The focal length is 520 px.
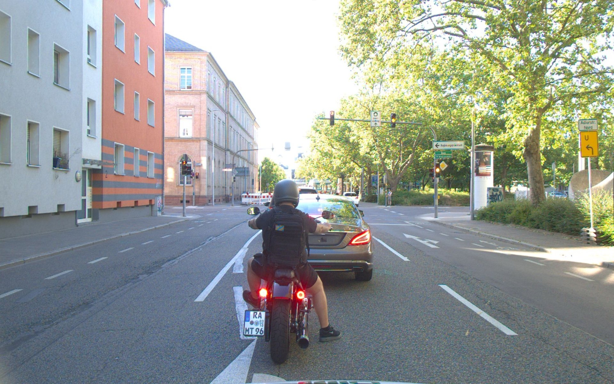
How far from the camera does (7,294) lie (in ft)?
25.9

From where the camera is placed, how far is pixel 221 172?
57.2m

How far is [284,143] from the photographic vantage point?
5187 cm

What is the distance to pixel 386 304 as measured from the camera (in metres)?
6.98

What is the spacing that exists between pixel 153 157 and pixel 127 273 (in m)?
20.6

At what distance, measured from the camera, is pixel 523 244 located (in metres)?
16.1

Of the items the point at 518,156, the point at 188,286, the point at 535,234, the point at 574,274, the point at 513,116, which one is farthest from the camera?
the point at 518,156

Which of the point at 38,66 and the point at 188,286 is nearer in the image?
the point at 188,286

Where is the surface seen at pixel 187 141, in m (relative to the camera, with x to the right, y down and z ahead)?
(-11.61, -4.19, 48.13)

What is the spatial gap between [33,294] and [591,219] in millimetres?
14910

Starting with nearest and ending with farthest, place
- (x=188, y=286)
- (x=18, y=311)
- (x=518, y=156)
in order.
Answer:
(x=18, y=311)
(x=188, y=286)
(x=518, y=156)

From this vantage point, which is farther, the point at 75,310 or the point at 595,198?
the point at 595,198

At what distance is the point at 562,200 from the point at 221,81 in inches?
1759

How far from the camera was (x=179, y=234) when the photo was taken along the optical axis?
18519 mm

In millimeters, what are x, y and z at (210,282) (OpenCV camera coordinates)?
(-1725, 1503, 8758)

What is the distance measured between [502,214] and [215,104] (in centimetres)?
3641

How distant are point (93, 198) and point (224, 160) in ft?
125

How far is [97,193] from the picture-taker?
21.9 m

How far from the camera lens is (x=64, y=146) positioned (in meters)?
18.7

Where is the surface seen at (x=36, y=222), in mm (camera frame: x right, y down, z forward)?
(-8896, 1030, 16669)

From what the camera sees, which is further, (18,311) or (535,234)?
(535,234)

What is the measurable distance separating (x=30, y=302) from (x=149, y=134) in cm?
2219

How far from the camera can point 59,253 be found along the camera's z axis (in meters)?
13.0
